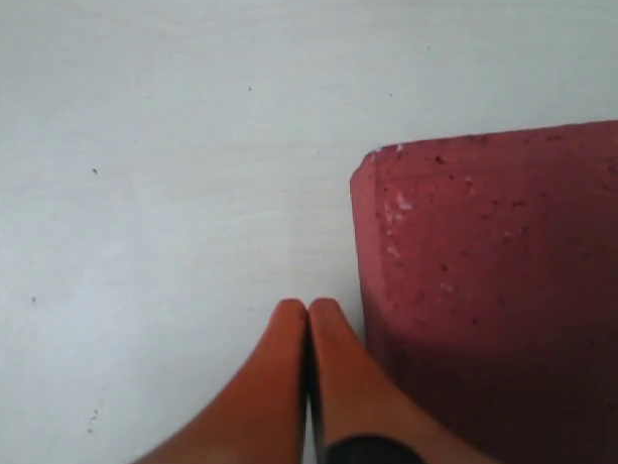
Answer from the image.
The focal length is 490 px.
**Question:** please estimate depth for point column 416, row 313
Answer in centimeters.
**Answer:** 10.6cm from the camera.

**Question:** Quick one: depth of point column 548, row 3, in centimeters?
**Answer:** The depth is 16.8cm.

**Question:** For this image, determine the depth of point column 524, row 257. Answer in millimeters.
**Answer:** That's 106mm.

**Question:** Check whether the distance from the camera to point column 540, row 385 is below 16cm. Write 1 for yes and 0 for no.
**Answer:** 1

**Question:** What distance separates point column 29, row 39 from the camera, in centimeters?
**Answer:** About 16.0cm.

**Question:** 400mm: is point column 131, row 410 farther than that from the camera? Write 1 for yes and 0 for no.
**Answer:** 0

